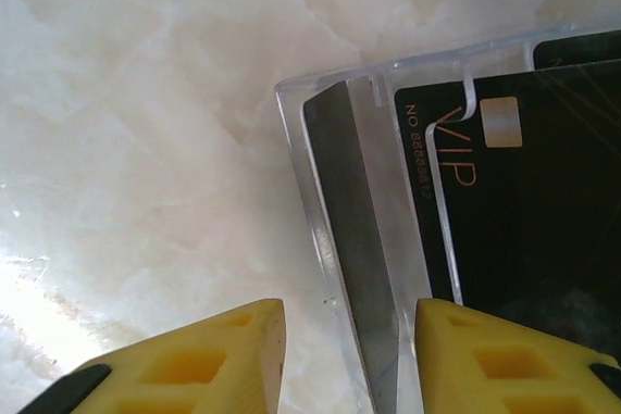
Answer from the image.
[request] What tool-frame translation puts the tip on the card at <555, 210>? (in centimeters) Use a full sentence.
[reply] My fingers reach the card at <555, 210> once I move 4.2 centimetres right, 2.5 centimetres up and 0.5 centimetres forward.
